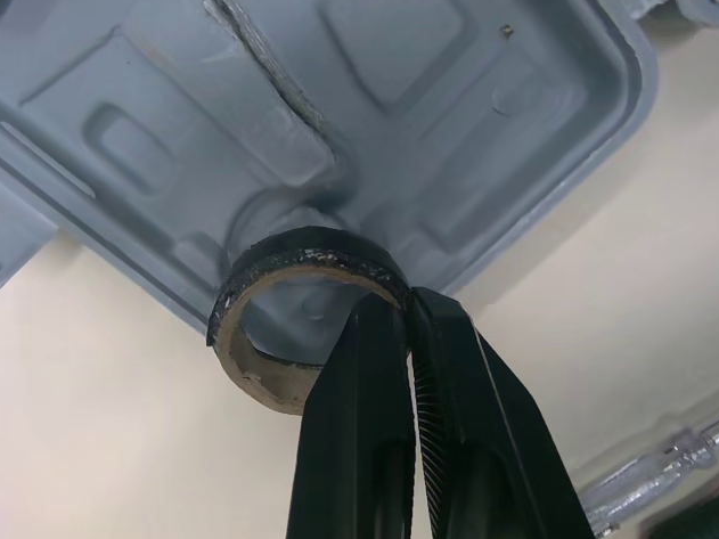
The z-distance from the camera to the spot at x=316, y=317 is 0.12 m.
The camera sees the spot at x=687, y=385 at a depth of 0.14 m.
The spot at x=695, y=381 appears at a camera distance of 0.14 m.
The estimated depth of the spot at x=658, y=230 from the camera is 0.12 m.
